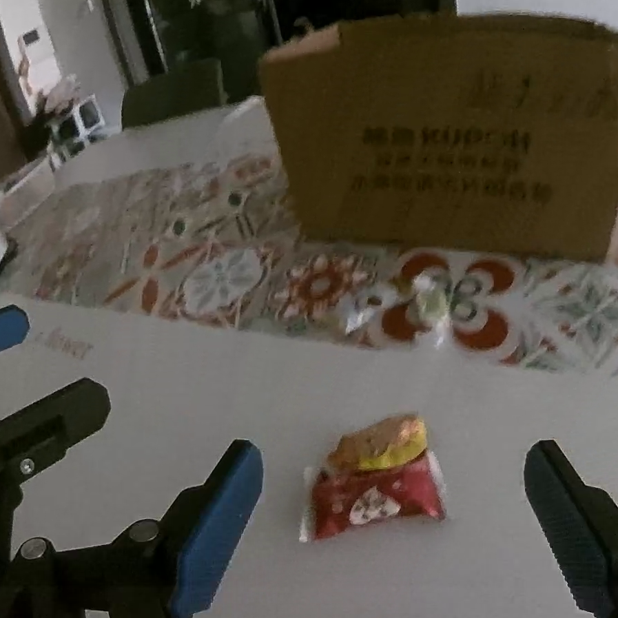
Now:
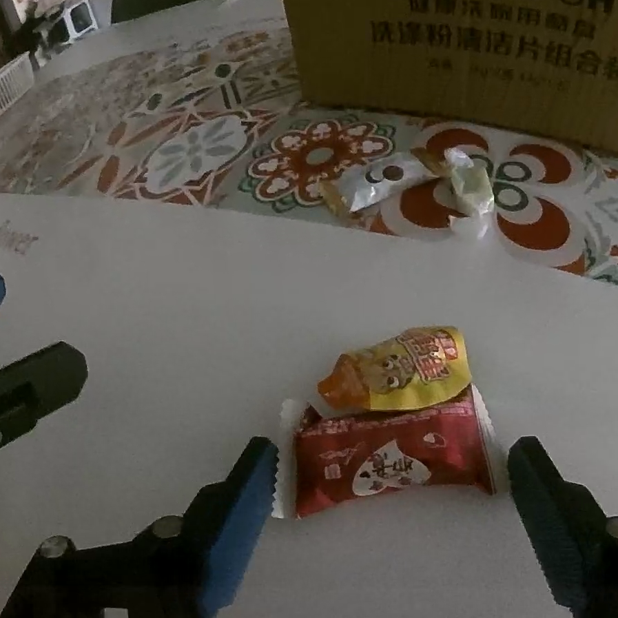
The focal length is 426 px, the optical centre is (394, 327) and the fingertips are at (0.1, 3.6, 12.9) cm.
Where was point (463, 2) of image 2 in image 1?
[416, 156]
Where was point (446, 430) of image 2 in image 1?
[407, 479]
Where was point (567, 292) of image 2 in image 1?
[503, 379]
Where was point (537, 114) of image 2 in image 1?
[485, 234]
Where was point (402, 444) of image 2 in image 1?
[380, 488]
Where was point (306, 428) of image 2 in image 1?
[320, 482]
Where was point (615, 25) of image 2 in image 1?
[534, 158]
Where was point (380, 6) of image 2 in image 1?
[355, 164]
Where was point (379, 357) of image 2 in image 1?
[365, 436]
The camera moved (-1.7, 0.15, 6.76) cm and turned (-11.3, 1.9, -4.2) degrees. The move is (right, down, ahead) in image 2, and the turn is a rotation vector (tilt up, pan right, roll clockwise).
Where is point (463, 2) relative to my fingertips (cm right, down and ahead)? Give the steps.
Same point in image 1: (416, 156)
Lens distortion: too large to triangulate
Depth ≈ 15.4 cm
Right of the camera ≈ 3.2 cm
Down from the camera ≈ -15.2 cm
From the fingertips = (right, down, depth) − fingertips = (3.2, -15.2, 15.4) − (0.1, 3.6, 12.9) = (3.1, -18.8, 2.5) cm
Would closing now pinch that exact spot? no
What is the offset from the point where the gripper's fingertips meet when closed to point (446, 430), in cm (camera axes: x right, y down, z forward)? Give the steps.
Same point in image 1: (407, 479)
Lens distortion: small
Corrected for the turn = (407, 479) rotated by (11.3, -1.9, 4.2) degrees = (385, 389)
Shift in x = 385 − 446 = -61 px
Pixels from centre = 385 − 394 = -9 px
Depth = (focal length × move right − pixels from centre × move ahead) / shift = (426 × (-1.7) − (-9) × 6.76) / (-61) = (-724.2 − (-60.84)) / (-61) = -663.36 / (-61) = 10.9 cm
Right of the camera = (x − centre x) × depth / focal length = (446 − 394) × 10.9 / 426 = 1.3 cm
Down from the camera = (y − centre y) × depth / focal length = (430 − 327) × 10.9 / 426 = 2.6 cm
From the fingertips = (right, down, depth) − fingertips = (1.3, 2.6, 10.9) − (0.1, 3.6, 12.9) = (1.2, -1.0, -2.0) cm
Would closing now pinch that exact spot? maybe
